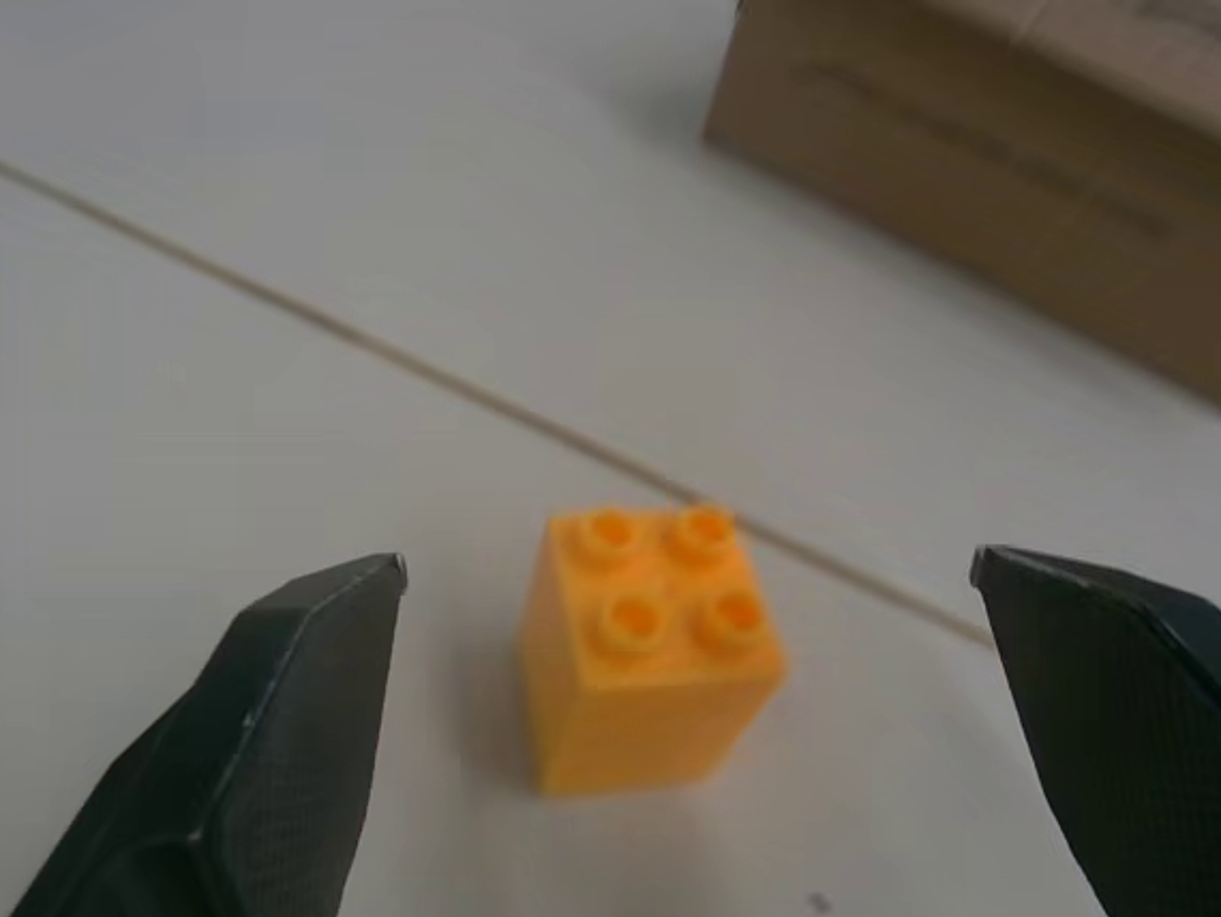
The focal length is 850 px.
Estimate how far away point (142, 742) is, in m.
0.062
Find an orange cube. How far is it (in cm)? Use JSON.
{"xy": [652, 652], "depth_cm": 11.6}
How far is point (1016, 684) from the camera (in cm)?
9.3
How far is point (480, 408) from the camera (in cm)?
18.7
